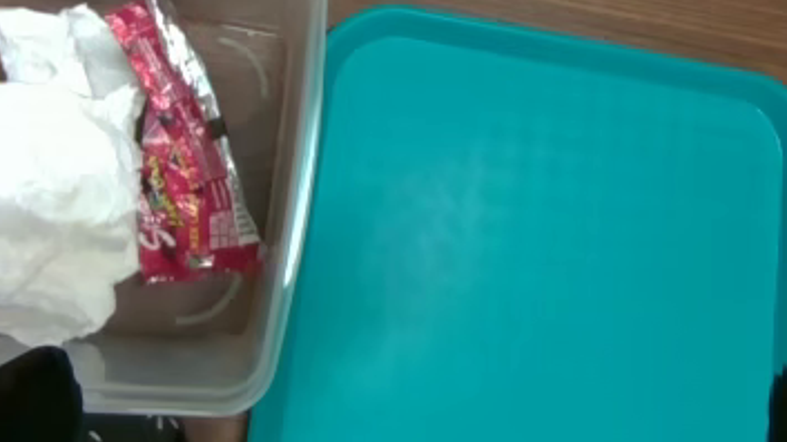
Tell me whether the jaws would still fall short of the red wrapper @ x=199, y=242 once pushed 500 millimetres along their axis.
no
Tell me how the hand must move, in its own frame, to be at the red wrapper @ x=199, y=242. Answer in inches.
left: 4 inches, down: 5 inches, forward: 9 inches
